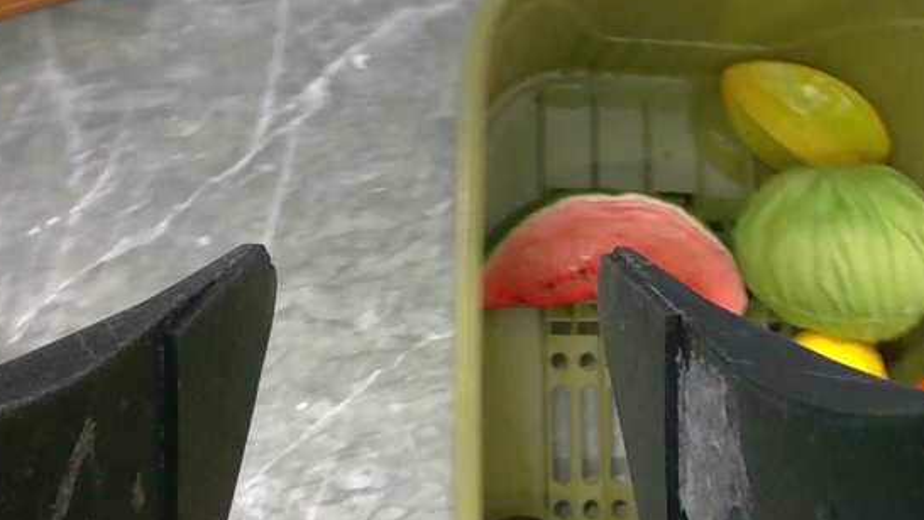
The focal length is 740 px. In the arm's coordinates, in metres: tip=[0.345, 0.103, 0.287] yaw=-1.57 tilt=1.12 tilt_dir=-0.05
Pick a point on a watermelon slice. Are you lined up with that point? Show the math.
Watermelon slice: pixel (550, 243)
Going straight down, the gripper lands at: (402, 321)
Offset right in the image: about 0.074 m
Offset up in the image: about 0.039 m
Image right, in the arm's axes = (cos(yaw), sin(yaw)) = (cos(-1.57), sin(-1.57)) = (0.001, -1.000)
Image up, in the arm's axes = (-sin(yaw), cos(yaw)) = (1.000, 0.001)
Move = offset right * image right + offset up * image up = 0.074 * (0.001, -1.000) + 0.039 * (1.000, 0.001) = (0.039, -0.074) m
Target = tip + move = (0.345, 0.103) + (0.039, -0.074) = (0.384, 0.029) m
Distance to move = sqrt(0.039^2 + (-0.074)^2) = 0.084 m
Lined up (within 0.02 m)? 0.084 >= 0.02, so no
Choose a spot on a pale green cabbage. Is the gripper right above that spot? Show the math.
Pale green cabbage: pixel (840, 234)
Going straight down, the gripper lands at: (402, 321)
Offset right in the image: about 0.198 m
Offset up in the image: about 0.037 m
Image right, in the arm's axes = (cos(yaw), sin(yaw)) = (cos(-1.57), sin(-1.57)) = (0.001, -1.000)
Image up, in the arm's axes = (-sin(yaw), cos(yaw)) = (1.000, 0.001)
Move = offset right * image right + offset up * image up = 0.198 * (0.001, -1.000) + 0.037 * (1.000, 0.001) = (0.037, -0.198) m
Target = tip + move = (0.345, 0.103) + (0.037, -0.198) = (0.382, -0.095) m
Distance to move = sqrt(0.037^2 + (-0.198)^2) = 0.201 m
Lined up (within 0.02 m)? 0.201 >= 0.02, so no
